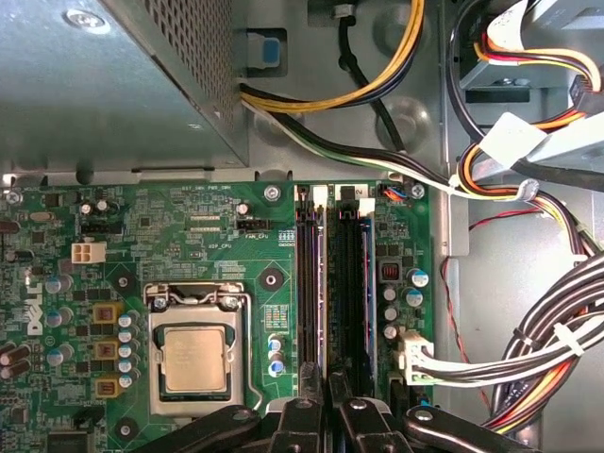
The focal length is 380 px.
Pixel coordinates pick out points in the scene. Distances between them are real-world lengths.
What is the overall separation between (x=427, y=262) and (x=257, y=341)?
0.307ft

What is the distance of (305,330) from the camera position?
0.171 meters

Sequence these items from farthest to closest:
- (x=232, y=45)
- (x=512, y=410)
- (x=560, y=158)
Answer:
(x=232, y=45) > (x=512, y=410) > (x=560, y=158)

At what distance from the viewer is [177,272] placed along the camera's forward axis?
18.9cm

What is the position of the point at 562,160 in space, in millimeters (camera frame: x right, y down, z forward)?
(82, -22, 115)

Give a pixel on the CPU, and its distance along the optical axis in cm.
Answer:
[193,360], 18.2 cm

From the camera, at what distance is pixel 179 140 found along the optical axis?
0.139 metres

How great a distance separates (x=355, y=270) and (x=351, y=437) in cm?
9.2

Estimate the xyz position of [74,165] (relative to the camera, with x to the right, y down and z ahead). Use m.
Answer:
(-0.113, -0.033, 0.185)

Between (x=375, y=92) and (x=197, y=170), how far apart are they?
97 millimetres

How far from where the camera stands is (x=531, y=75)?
17.5cm

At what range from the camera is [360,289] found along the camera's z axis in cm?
17.4

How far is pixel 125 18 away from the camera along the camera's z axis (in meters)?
0.062

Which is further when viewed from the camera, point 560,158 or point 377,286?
point 377,286

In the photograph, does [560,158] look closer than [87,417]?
Yes

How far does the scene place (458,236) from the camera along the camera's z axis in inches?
7.60

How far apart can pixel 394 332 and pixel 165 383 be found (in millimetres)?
115

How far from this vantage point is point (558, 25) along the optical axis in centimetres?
13.3
